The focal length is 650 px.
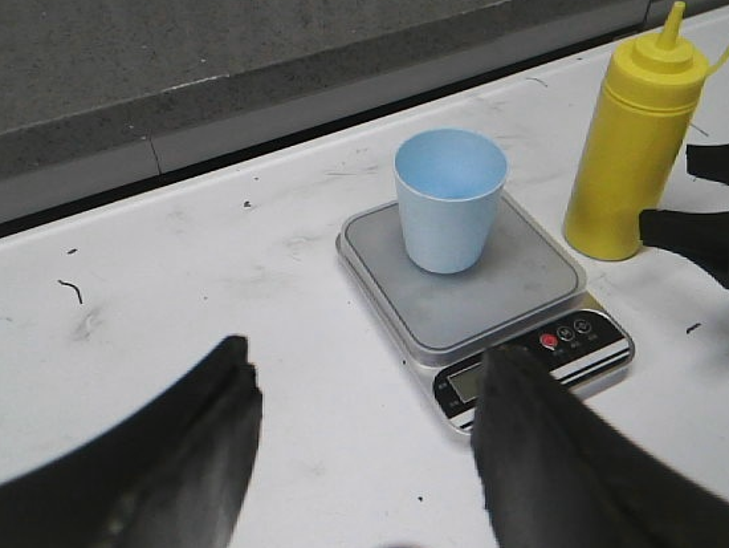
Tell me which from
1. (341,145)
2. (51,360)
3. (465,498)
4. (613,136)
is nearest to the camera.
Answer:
(465,498)

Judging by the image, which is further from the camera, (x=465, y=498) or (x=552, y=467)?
(x=465, y=498)

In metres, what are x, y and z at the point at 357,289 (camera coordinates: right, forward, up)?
(-0.006, 0.504, -0.012)

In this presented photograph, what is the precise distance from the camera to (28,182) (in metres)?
0.536

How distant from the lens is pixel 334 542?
381 mm

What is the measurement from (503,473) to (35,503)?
6.8 cm

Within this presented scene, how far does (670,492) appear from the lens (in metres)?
0.073

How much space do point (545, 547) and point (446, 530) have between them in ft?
1.025

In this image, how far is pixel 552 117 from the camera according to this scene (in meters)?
0.651

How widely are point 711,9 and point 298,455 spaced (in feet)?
2.481

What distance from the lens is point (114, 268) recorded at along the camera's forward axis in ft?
1.728

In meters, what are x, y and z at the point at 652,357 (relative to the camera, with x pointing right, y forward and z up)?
(0.201, 0.456, -0.058)

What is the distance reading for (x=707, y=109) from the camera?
0.654m

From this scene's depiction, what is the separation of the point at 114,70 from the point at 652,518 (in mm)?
570

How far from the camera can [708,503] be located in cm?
7.2

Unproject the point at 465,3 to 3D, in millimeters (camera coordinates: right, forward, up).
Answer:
(99, 623, 264)

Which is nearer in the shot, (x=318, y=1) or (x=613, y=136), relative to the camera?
(x=613, y=136)

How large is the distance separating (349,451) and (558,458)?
0.342m

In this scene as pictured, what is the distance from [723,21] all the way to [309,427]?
709 millimetres

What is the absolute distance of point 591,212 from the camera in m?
0.493

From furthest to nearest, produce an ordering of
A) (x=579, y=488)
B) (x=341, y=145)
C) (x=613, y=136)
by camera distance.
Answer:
(x=341, y=145), (x=613, y=136), (x=579, y=488)

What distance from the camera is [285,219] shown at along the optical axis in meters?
0.560

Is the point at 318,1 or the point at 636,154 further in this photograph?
the point at 318,1
